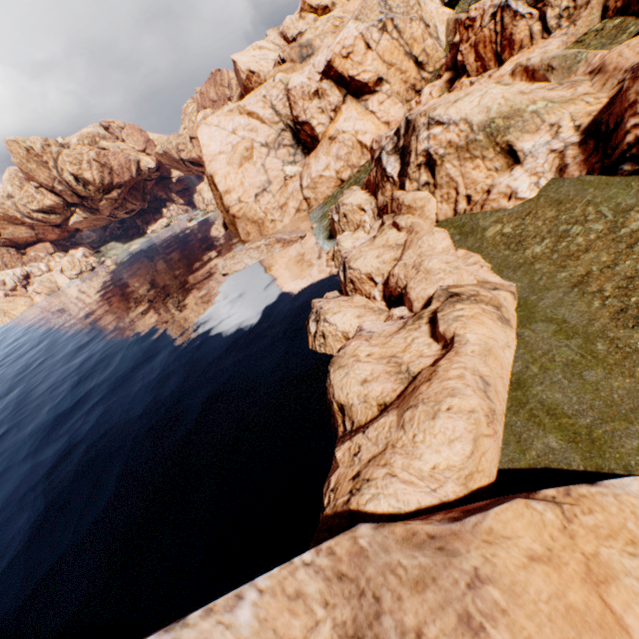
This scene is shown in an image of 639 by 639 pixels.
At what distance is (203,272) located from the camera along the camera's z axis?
52344mm

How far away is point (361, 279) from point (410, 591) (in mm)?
19099

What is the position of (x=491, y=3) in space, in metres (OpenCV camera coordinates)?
(20.89, -38.33, 38.75)

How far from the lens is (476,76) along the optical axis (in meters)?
41.7

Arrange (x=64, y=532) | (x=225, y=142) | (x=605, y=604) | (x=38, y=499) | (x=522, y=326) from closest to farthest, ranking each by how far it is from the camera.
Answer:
(x=605, y=604) → (x=522, y=326) → (x=64, y=532) → (x=38, y=499) → (x=225, y=142)

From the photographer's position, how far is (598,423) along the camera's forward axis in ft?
33.3

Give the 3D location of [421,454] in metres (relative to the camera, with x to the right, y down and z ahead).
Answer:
(2.65, 3.50, 8.27)

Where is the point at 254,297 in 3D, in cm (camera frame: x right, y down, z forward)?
(-712, -245, 3478)

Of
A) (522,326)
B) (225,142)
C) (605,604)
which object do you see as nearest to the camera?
(605,604)

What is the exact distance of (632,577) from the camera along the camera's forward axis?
19.0ft

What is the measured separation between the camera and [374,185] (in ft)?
101

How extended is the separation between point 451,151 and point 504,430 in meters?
19.4

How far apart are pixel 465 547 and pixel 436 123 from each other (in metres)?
26.0

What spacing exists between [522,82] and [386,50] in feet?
101

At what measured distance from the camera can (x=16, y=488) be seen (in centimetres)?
2427

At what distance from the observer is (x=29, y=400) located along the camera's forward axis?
38469mm

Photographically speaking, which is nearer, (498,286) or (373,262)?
(498,286)

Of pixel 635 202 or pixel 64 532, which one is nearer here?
pixel 635 202

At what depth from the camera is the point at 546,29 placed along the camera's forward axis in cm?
3416

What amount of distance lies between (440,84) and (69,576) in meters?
65.1

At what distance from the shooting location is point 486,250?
752 inches

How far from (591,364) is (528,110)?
17.6m

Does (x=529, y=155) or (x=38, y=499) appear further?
(x=38, y=499)
